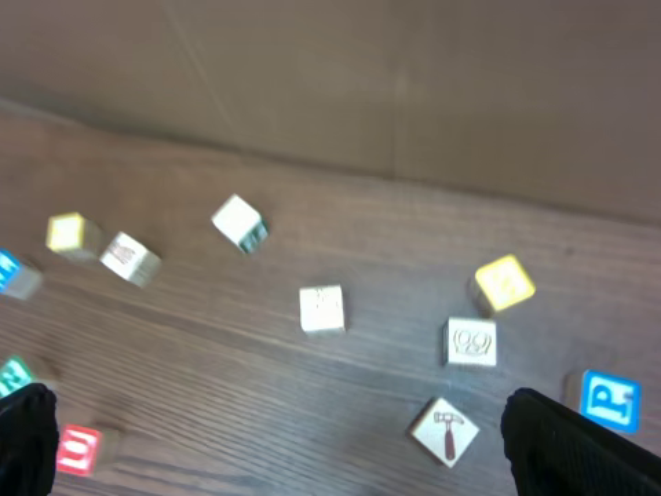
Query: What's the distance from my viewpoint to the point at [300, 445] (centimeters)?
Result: 32.0 cm
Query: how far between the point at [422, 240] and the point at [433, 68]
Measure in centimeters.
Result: 14.0 cm
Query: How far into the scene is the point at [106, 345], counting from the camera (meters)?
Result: 0.364 m
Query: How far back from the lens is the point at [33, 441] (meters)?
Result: 0.079 m
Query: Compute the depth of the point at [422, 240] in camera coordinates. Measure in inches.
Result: 14.3 in
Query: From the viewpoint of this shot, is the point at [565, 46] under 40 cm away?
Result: Yes
